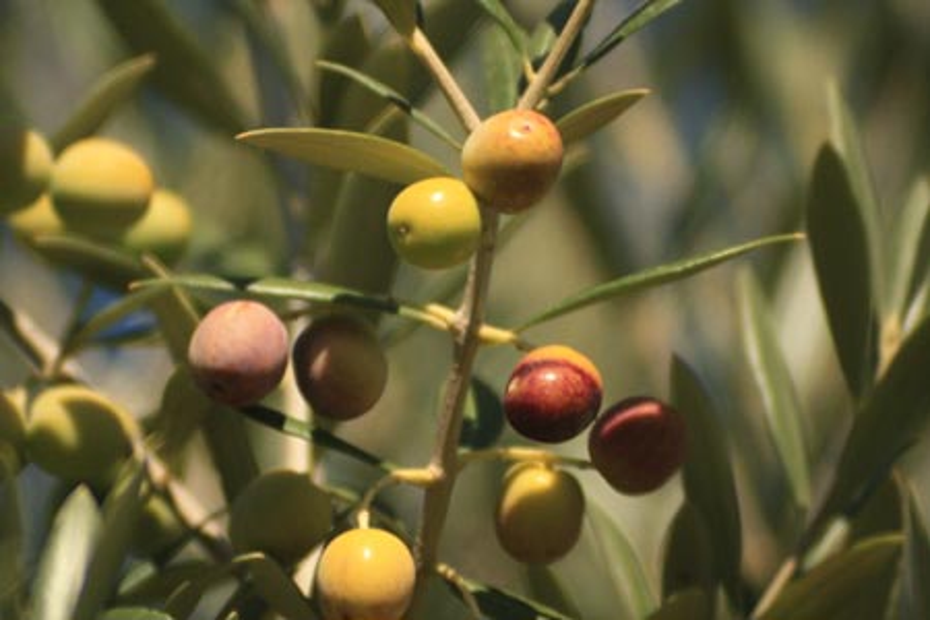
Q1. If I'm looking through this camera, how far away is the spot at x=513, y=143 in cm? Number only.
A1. 39.7

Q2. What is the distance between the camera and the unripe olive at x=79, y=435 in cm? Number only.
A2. 46.0

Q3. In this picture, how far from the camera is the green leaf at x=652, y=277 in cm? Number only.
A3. 42.9

